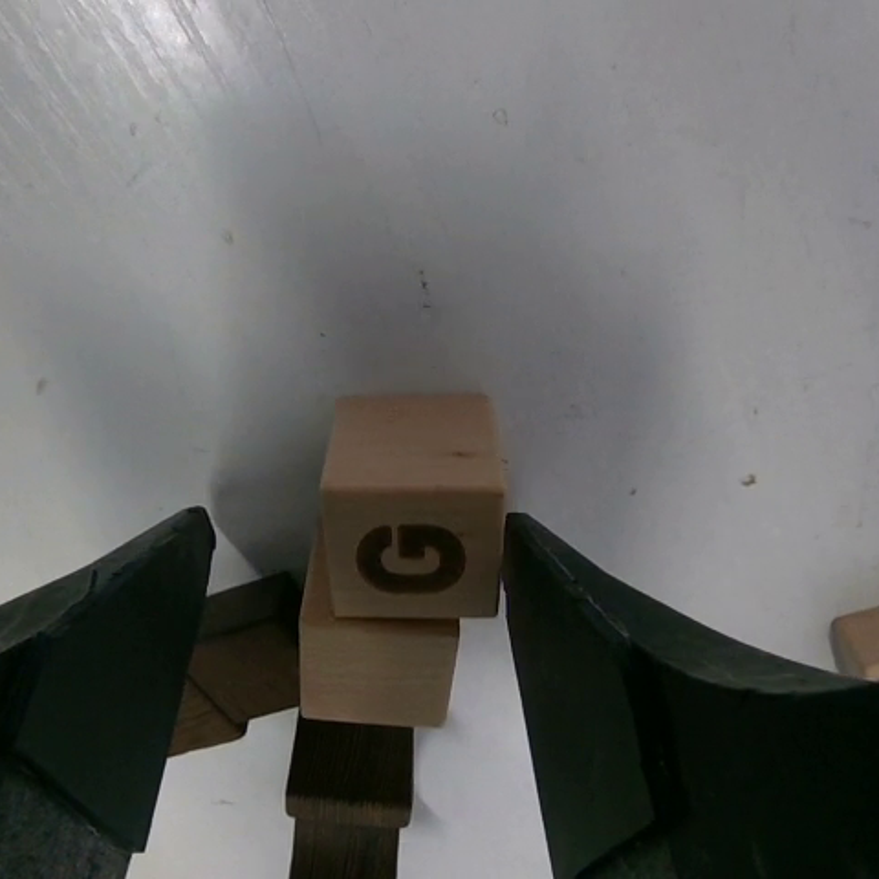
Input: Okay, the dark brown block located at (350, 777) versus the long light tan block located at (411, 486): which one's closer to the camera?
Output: The long light tan block.
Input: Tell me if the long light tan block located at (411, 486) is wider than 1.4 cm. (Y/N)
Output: Y.
